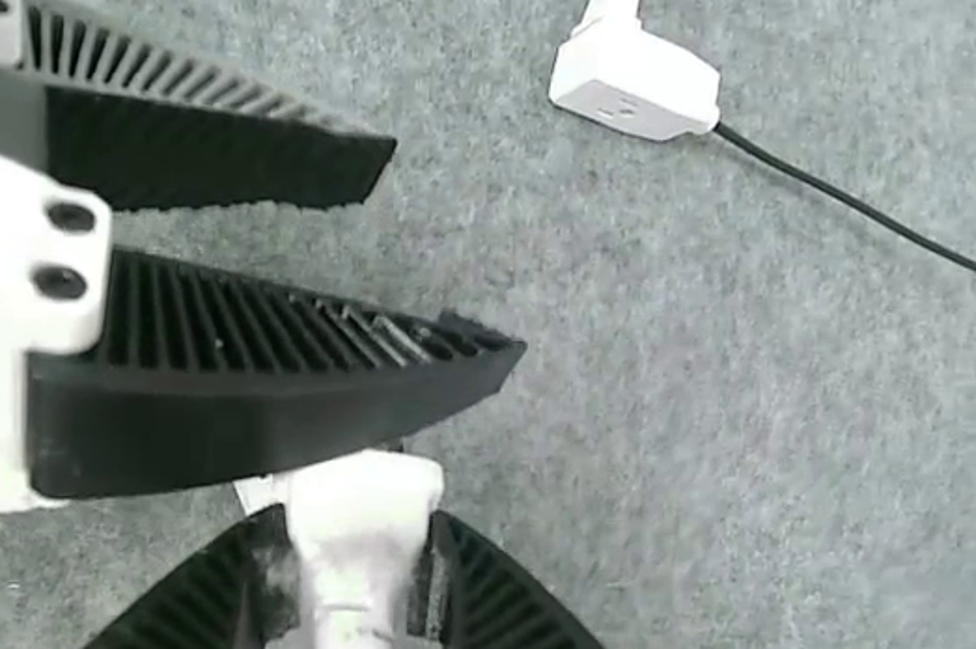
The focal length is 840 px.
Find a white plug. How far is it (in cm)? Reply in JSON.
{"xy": [626, 79], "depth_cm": 27.3}
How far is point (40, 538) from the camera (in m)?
0.26
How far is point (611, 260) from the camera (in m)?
0.31
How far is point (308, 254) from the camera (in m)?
0.28
